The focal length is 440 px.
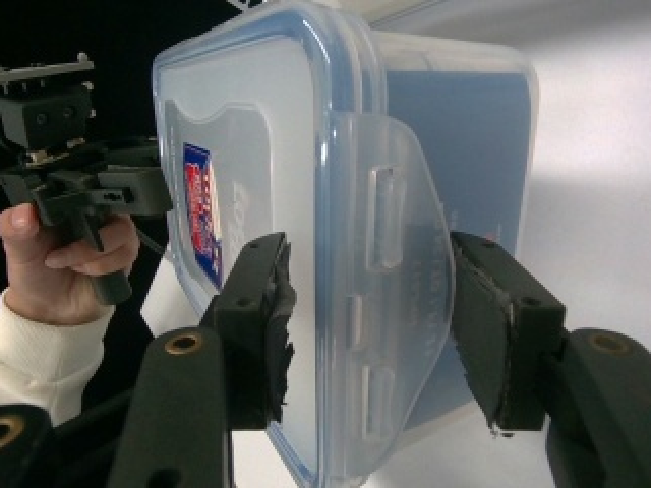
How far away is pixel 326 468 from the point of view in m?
0.100

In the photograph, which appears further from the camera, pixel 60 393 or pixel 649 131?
pixel 60 393

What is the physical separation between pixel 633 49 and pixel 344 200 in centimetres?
13.5

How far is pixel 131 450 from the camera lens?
0.162 feet

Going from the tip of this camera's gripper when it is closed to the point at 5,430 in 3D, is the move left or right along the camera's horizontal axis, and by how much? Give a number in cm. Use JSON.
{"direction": "left", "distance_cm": 5.2}

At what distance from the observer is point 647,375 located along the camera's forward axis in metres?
0.060

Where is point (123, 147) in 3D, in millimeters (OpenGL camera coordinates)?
(-139, 66, -304)

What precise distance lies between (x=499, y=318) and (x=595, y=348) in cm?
1.5

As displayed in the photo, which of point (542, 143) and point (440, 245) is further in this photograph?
point (542, 143)

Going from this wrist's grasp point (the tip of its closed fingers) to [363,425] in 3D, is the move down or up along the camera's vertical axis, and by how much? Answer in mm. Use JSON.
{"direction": "down", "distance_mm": 33}

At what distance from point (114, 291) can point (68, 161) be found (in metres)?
0.097

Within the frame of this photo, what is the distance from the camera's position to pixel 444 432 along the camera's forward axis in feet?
0.542

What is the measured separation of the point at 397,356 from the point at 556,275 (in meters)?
0.083

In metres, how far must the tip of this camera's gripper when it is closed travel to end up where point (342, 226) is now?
0.028

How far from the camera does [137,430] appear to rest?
5.2 cm

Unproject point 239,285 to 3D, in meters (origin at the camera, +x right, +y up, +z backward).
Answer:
(-0.016, -0.008, -0.081)

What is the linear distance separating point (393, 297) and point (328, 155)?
3.3 centimetres

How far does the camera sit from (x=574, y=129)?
0.159 metres

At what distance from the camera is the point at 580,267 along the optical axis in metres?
0.144

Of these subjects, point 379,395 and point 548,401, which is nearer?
point 548,401

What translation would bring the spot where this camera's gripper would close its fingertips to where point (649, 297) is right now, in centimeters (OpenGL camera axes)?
(8.4, -0.9, -1.4)

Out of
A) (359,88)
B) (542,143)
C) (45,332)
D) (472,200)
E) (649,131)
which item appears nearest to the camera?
(359,88)

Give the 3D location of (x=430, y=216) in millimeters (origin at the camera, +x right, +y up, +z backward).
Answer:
(22, 6, -94)

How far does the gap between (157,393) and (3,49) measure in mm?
1226

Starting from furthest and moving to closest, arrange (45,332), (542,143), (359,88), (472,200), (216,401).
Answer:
(45,332), (542,143), (472,200), (359,88), (216,401)

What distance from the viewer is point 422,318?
0.320 feet

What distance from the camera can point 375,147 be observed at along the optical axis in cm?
8.5
